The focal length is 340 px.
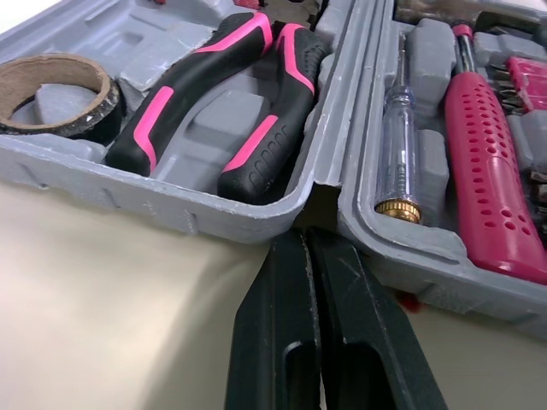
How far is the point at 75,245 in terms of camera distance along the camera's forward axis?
0.309 ft

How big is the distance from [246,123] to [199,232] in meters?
0.043

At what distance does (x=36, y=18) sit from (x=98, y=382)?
5.44 inches

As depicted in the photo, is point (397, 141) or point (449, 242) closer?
point (449, 242)

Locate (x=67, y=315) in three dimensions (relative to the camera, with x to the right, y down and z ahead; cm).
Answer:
(-5.2, 2.7, 8.4)

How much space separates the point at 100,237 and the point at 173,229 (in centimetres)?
2.0

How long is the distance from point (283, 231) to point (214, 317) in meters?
0.029

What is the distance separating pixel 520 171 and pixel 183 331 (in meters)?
0.121

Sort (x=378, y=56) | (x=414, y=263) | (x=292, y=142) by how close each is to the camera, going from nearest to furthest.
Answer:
(x=414, y=263), (x=292, y=142), (x=378, y=56)

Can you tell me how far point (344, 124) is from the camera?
11.0 centimetres

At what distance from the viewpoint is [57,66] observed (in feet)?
0.388

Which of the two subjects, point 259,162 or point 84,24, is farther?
point 84,24

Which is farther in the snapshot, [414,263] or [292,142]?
[292,142]

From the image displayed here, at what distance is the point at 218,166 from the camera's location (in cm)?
11.1

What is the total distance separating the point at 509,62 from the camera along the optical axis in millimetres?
158

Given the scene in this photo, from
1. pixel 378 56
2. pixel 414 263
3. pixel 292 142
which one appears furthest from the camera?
pixel 378 56

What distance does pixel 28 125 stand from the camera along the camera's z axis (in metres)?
0.100

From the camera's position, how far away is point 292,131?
0.354ft

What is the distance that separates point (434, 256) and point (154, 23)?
158mm

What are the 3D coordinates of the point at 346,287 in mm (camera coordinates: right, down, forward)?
(14, 16, 65)

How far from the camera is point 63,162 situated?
8.7 centimetres

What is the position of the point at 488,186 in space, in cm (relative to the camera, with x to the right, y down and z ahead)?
(6.4, -0.6, 10.0)

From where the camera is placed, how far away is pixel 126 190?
88 mm
